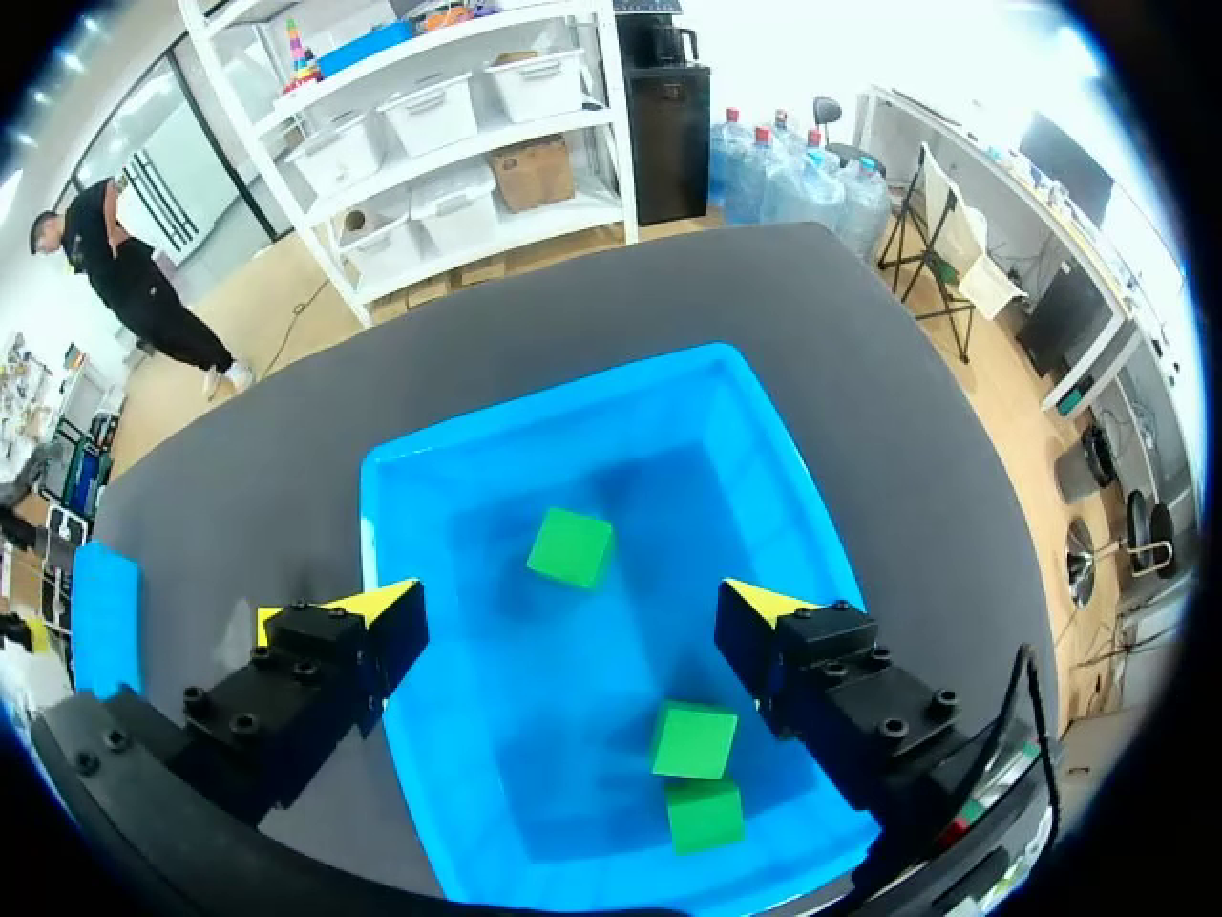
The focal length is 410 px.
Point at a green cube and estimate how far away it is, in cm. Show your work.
Location: (569, 553)
Opposite edges: (537, 536), (606, 559)
Size in the image = √((606 - 537)² + (559 - 536)²) = 73 px
True size ≈ 3.1 cm
Distance = focal length × true size / size in the image = 410 × 3.1 / 73 = 17.4 cm
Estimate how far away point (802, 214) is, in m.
1.007
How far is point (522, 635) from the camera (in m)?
0.180
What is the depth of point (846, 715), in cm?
5.0
